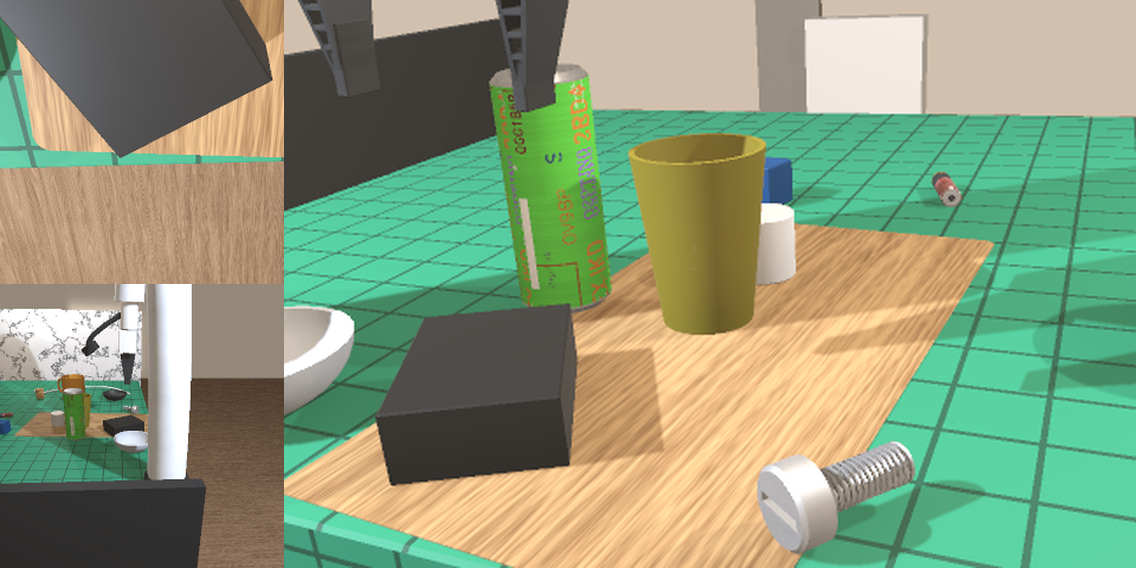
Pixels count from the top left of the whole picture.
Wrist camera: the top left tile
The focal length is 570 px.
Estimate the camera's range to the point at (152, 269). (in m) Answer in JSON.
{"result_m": 1.429}
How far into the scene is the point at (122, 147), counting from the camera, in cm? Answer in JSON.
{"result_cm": 23.5}
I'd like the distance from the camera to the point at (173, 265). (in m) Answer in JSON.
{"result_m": 1.415}
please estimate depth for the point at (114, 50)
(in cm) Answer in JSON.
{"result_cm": 21.0}
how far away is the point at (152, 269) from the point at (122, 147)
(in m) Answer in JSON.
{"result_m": 1.236}
